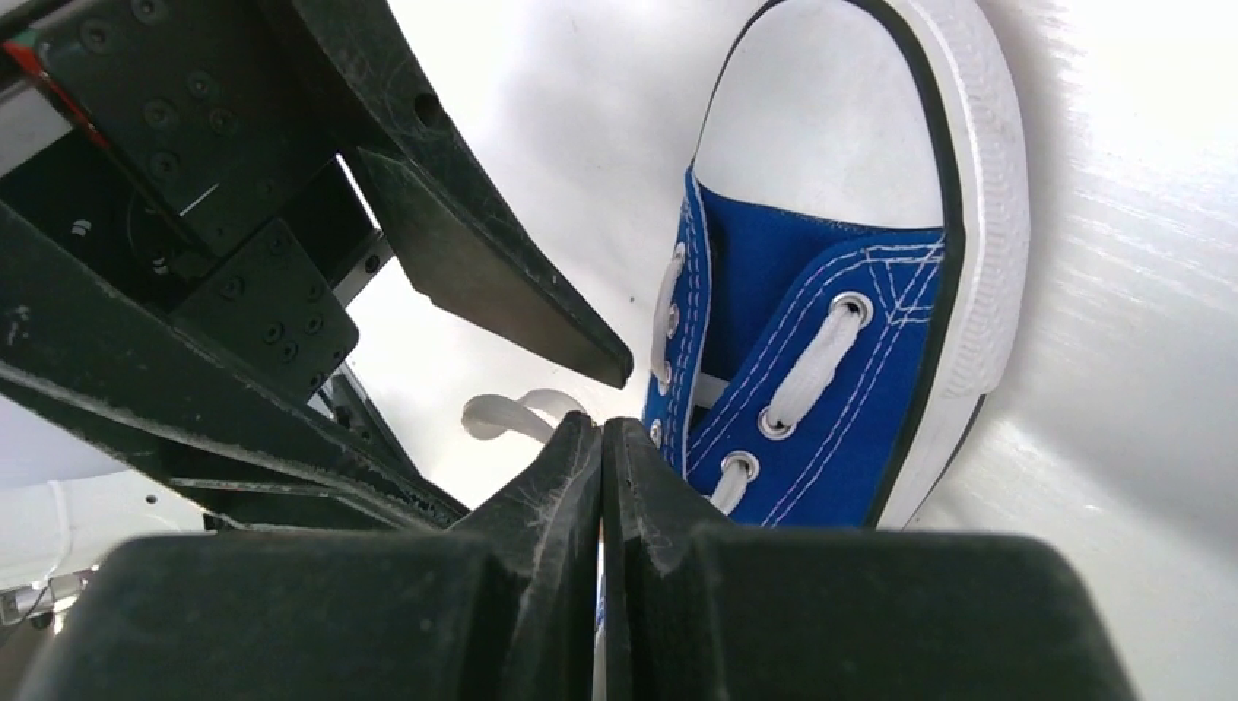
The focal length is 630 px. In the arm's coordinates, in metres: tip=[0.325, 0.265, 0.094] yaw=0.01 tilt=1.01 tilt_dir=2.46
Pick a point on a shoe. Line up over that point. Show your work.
Shoe: at (835, 322)
Going straight down, the gripper lands at: (710, 390)
Offset right in the picture ≈ 0.030 m
Offset up in the picture ≈ 0.025 m
Picture right, in the arm's axes = (cos(yaw), sin(yaw)) = (cos(0.01), sin(0.01)) = (1.000, 0.010)
Picture up, in the arm's axes = (-sin(yaw), cos(yaw)) = (-0.010, 1.000)
Move = offset right * picture right + offset up * picture up = 0.030 * (1.000, 0.010) + 0.025 * (-0.010, 1.000) = (0.030, 0.025) m
New position = tip + move = (0.325, 0.265) + (0.030, 0.025) = (0.355, 0.290) m
Length of the move = sqrt(0.030^2 + 0.025^2) = 0.039 m
Lined up before moving (within 0.02 m)? 0.039 >= 0.02, so no
